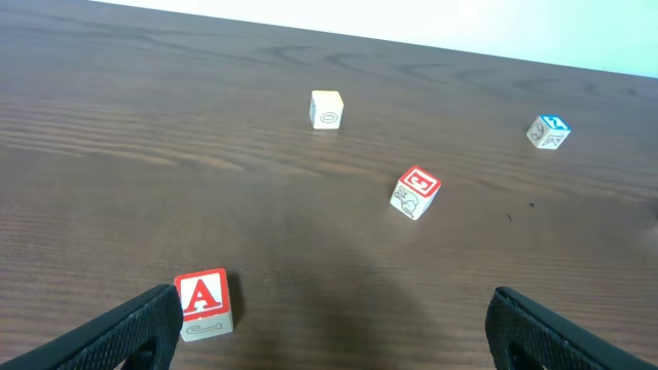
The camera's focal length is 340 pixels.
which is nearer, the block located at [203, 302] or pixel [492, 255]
That would be the block located at [203, 302].
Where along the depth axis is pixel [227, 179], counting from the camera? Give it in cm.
30.1 cm, roughly.
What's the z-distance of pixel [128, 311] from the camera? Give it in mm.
I'd say 74 mm.
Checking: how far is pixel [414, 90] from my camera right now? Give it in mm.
Its depth is about 467 mm.
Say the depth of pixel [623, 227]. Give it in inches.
I'd say 13.3 in.
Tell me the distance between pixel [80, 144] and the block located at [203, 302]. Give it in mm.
218 mm or so.
